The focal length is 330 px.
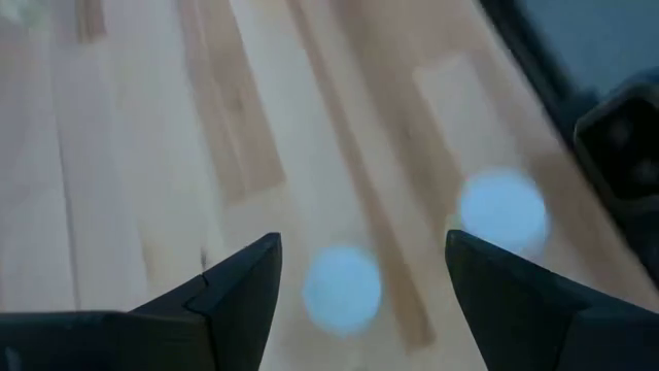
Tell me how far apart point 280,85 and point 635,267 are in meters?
0.204

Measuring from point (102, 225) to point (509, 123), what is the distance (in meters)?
0.238

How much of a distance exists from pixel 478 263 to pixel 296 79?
15.6 centimetres

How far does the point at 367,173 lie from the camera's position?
180mm

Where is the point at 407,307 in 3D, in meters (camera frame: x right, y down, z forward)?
(0.036, 0.057, 0.160)

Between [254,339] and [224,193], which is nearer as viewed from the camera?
[254,339]

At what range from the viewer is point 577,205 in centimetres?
16.1

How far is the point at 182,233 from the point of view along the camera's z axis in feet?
0.612

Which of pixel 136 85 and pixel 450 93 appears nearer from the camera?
pixel 450 93

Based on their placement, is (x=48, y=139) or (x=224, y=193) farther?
(x=48, y=139)

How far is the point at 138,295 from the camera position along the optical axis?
181 millimetres

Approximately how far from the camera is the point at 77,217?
0.653ft

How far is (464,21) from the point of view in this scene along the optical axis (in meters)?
0.196

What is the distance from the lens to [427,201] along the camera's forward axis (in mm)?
172

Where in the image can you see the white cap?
(342, 289)

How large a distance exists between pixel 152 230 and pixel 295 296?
0.301 ft

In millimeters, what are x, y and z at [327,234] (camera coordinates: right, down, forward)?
(-2, 24, 175)

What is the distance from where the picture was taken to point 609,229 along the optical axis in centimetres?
15.6
